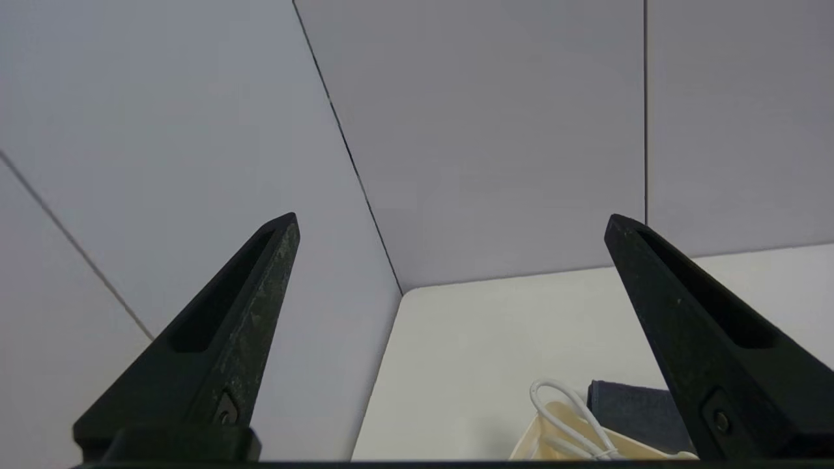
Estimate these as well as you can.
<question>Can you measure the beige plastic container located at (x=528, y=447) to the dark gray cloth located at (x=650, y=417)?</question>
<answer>The vector from the beige plastic container located at (x=528, y=447) to the dark gray cloth located at (x=650, y=417) has a length of 0.155 meters.</answer>
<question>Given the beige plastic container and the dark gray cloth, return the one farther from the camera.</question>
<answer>Of the beige plastic container and the dark gray cloth, the more remote from the camera is the dark gray cloth.</answer>
